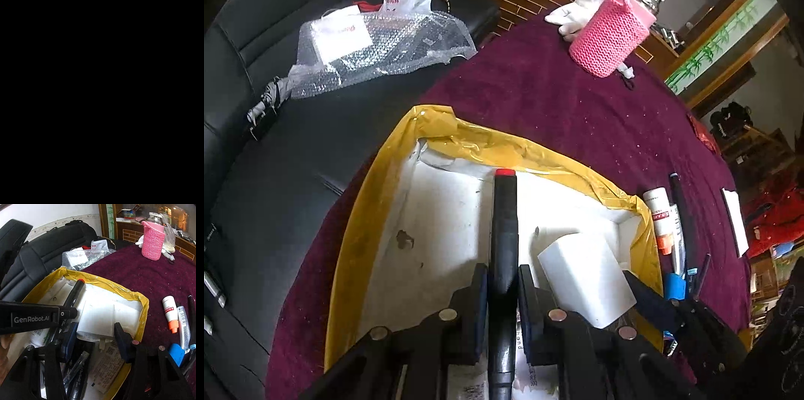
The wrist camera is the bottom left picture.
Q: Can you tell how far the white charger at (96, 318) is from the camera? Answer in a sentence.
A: That's 0.112 m.
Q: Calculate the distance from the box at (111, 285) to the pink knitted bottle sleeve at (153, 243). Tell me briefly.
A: Estimated: 0.242 m.
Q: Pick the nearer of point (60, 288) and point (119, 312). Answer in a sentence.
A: Point (119, 312) is in front.
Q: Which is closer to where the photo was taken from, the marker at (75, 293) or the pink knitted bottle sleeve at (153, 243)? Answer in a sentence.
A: The marker is closest.
